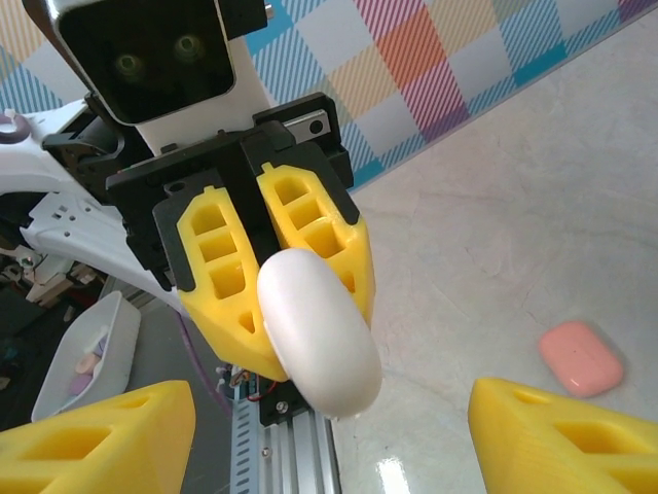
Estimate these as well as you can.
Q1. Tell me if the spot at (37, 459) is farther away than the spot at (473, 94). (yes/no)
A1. No.

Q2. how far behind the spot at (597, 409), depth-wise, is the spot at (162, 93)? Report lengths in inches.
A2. Roughly 2.2 inches.

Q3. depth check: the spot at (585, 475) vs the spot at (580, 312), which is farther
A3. The spot at (580, 312).

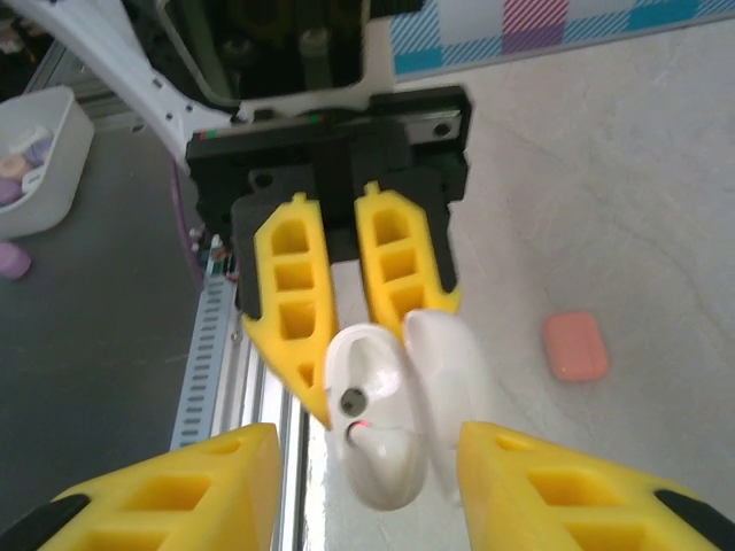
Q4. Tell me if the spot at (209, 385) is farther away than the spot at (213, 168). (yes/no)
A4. Yes.

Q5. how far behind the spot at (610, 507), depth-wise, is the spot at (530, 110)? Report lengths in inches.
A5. Roughly 19.0 inches.

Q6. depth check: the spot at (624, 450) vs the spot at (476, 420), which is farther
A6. The spot at (624, 450).

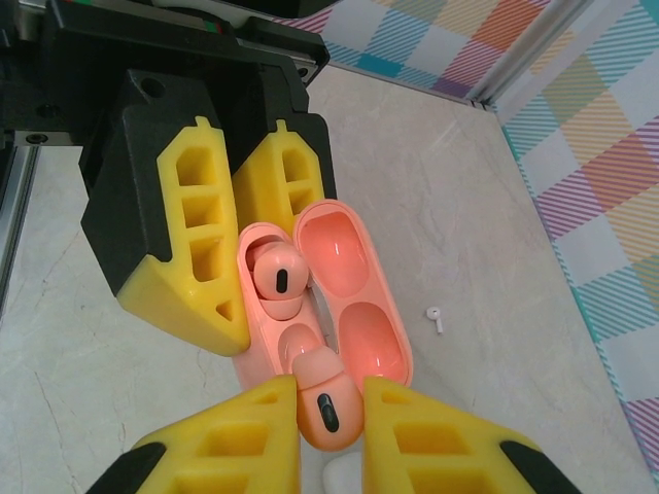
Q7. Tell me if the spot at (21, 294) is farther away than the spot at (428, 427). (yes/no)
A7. Yes.

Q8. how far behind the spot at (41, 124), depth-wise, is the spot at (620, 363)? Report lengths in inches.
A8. Roughly 18.1 inches.

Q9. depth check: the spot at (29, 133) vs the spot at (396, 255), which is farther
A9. The spot at (396, 255).

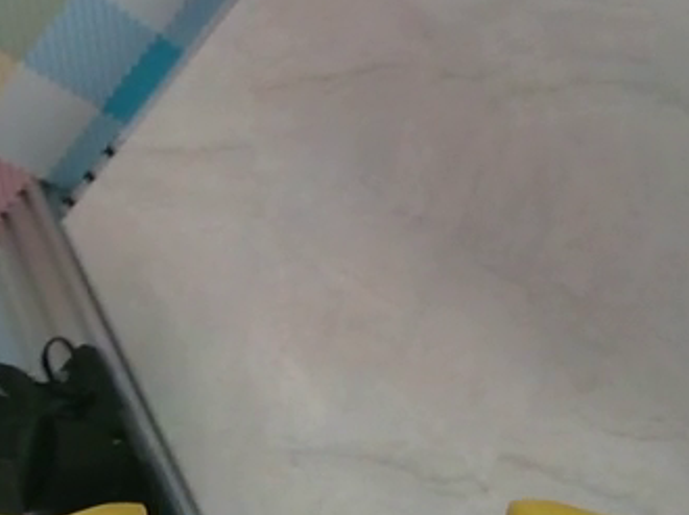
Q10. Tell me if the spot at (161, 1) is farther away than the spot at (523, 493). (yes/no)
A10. Yes.

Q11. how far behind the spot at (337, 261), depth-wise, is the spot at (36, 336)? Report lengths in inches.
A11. Roughly 6.0 inches.

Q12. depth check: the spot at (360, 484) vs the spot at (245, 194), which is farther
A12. The spot at (245, 194).

